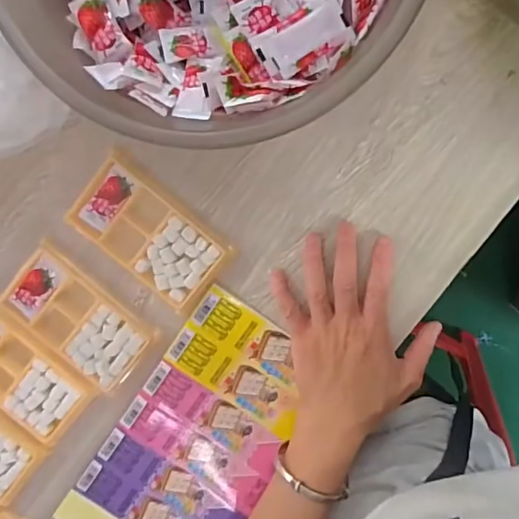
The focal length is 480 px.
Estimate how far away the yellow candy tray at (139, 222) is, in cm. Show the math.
Opposite edges: (88, 183), (212, 282)
Real size: about 13.4 cm
Size in pixels = sqrt((212 - 88)^2 + (282 - 183)^2) = 159 px
Depth = focal length * real size / size in pixels = 480 * 13.4 / 159 = 40.5 cm
